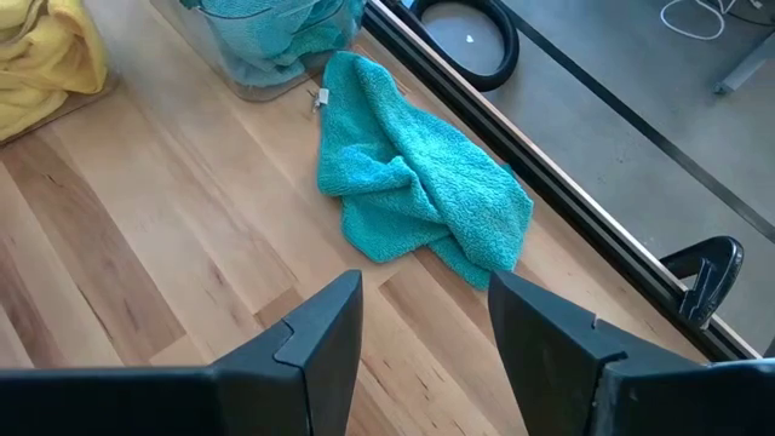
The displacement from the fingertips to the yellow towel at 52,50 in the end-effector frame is 0.29 metres left, 0.07 metres up and 0.25 metres forward.
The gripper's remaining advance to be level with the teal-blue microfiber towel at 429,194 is 0.23 metres.
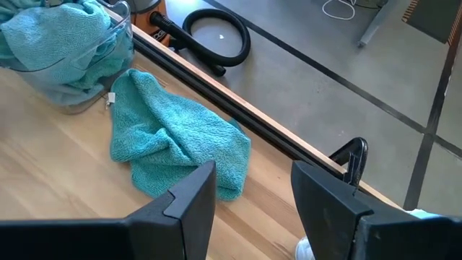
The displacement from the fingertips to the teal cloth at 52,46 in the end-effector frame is 0.24 metres left, 0.05 metres up and 0.21 metres forward.
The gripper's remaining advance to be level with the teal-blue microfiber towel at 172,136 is 0.21 metres.
